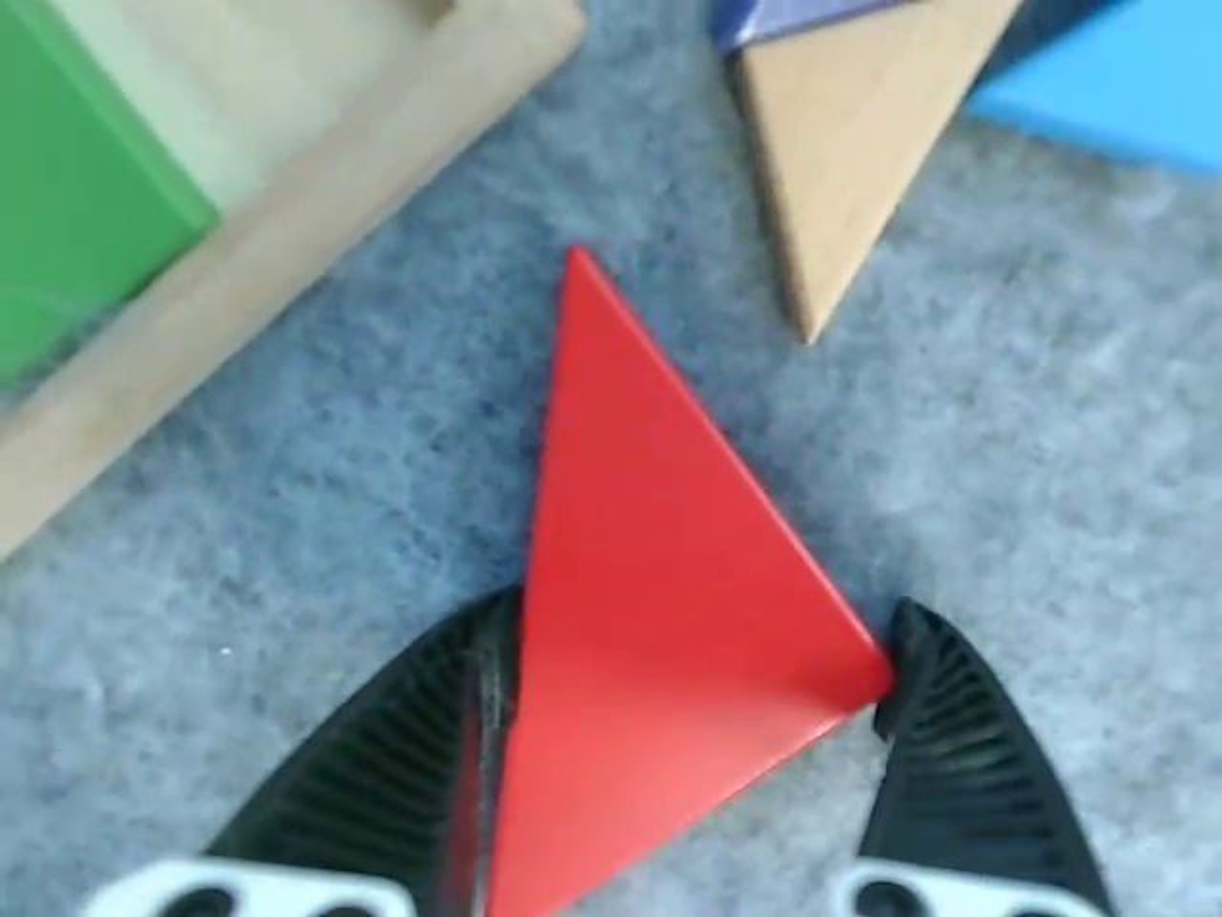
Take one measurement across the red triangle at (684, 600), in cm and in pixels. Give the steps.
True span ≈ 4.1 cm
Endpoints: (527, 582), (859, 621)
Apparent span = √((859 - 527)² + (621 - 582)²) = 334 px
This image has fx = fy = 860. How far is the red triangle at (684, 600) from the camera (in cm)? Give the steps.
Distance = focal length · true span / apparent span = 860 · 4.1 / 334 = 10.6 cm
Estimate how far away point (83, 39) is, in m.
0.096
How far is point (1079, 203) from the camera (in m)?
0.108
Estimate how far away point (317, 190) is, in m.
0.095
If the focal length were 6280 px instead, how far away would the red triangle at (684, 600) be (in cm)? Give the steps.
Distance = focal length · true span / apparent span = 6280 · 4.1 / 334 = 77.1 cm
